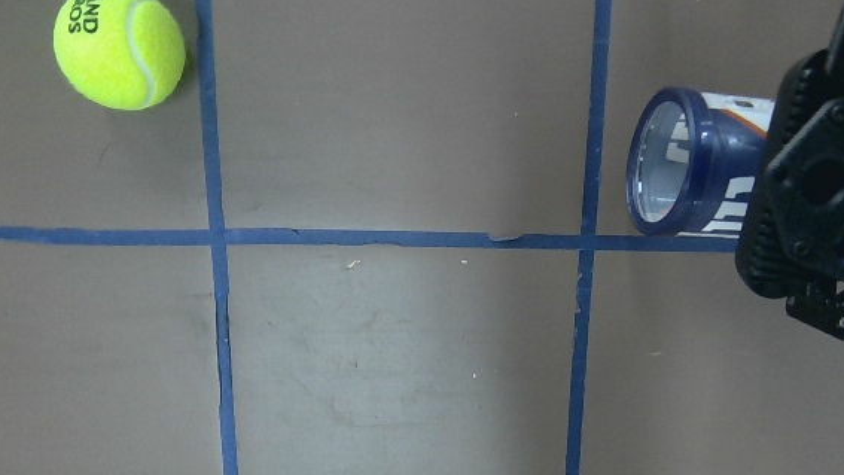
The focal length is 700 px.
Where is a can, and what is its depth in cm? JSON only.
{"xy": [695, 152], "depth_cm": 34.4}
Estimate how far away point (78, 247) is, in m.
0.446
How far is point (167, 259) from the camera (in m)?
0.447
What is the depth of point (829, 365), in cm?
46.4
